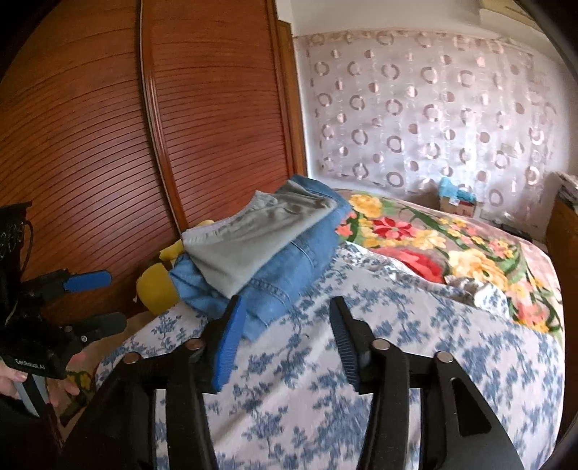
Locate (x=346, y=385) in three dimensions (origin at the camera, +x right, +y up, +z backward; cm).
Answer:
(7.3, -15.8, -23.2)

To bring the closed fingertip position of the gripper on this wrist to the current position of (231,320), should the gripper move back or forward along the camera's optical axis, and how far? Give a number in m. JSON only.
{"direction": "back", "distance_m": 0.031}

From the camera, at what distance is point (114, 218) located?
59.3cm

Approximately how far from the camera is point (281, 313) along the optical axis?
0.331 metres

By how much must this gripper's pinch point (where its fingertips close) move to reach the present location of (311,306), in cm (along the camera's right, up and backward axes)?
(3.9, -4.8, -21.7)

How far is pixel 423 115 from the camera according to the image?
4.228ft

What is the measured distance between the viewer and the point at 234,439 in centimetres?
18.8

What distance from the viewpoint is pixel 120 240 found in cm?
62.7

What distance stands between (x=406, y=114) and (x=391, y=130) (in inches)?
7.85

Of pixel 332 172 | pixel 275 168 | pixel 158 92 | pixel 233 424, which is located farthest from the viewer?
pixel 332 172

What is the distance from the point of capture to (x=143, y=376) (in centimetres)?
6.4

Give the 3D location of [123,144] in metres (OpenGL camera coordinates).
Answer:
(-0.511, 0.338, -0.540)

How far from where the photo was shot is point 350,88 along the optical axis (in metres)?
1.517

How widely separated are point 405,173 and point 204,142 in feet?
5.156

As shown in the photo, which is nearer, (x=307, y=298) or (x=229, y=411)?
(x=229, y=411)

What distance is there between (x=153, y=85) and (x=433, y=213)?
4.532ft

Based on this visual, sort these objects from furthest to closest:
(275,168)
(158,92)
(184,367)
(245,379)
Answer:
(275,168) → (158,92) → (245,379) → (184,367)

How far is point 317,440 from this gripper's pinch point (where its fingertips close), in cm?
17.4

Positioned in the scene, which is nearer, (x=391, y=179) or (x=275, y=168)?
(x=275, y=168)

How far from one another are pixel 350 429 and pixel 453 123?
1.908m

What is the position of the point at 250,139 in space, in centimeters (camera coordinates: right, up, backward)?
(-15.4, 50.5, -94.8)

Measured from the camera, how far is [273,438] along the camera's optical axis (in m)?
0.188

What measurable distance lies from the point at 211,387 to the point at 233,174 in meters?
0.969

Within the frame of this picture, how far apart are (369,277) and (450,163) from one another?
65.05 inches

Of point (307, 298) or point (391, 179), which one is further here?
point (391, 179)

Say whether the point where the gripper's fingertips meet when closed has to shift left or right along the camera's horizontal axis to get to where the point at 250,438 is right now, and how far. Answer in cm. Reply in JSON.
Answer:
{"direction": "left", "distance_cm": 3.8}

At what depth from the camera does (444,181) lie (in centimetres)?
142.6
